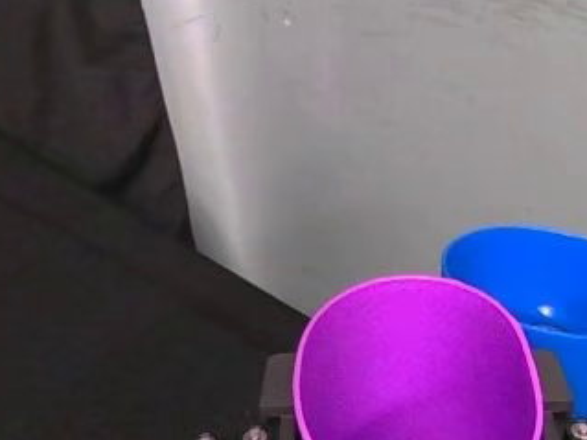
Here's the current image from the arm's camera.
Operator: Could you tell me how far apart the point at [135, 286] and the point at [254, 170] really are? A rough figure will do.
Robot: 47 centimeters
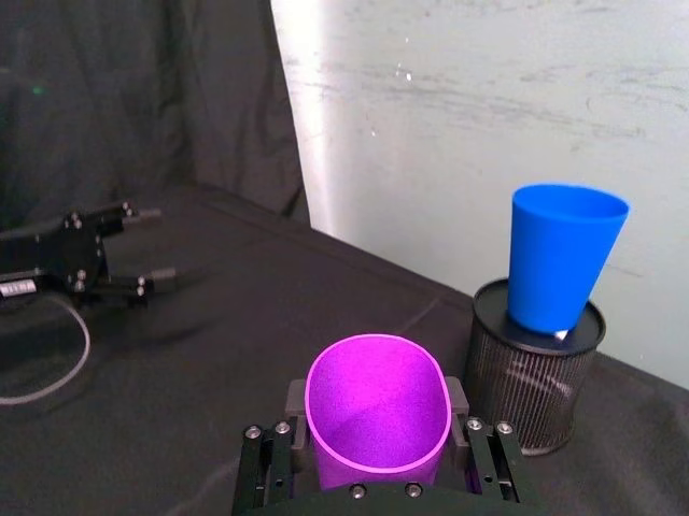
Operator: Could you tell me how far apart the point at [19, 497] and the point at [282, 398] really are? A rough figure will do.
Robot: 19 centimeters
